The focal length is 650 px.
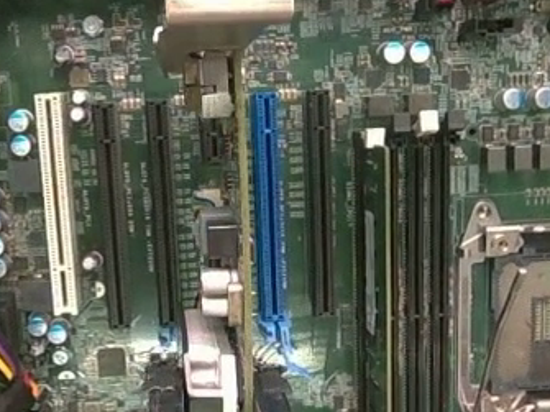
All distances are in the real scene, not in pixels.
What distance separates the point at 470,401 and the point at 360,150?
0.388 ft

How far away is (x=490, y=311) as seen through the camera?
28.1cm

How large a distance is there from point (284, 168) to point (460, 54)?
81 millimetres

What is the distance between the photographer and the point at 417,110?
0.259 m

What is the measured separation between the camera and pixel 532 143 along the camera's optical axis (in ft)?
0.892

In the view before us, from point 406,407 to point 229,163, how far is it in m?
0.128

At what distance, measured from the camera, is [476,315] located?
0.922 ft

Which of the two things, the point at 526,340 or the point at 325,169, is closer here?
the point at 325,169

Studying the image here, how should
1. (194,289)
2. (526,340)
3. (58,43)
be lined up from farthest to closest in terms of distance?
(526,340) → (194,289) → (58,43)

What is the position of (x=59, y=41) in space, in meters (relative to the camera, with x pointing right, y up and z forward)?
(-0.082, 0.063, 0.237)

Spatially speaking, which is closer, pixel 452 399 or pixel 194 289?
pixel 194 289

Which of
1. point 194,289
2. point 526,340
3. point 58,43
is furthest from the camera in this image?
point 526,340

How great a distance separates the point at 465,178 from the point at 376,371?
0.085 meters

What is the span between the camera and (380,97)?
25.7cm

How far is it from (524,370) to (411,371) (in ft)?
0.157

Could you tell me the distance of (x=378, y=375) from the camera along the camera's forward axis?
10.68 inches

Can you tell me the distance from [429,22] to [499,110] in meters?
0.045

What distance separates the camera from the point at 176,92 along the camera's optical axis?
0.813 ft

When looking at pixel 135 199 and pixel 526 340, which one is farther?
pixel 526 340

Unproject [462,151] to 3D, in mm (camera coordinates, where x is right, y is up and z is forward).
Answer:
(73, 22, 270)

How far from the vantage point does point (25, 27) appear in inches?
9.22

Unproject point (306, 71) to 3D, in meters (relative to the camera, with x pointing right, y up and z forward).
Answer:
(0.011, 0.052, 0.254)

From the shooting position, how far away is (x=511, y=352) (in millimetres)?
285
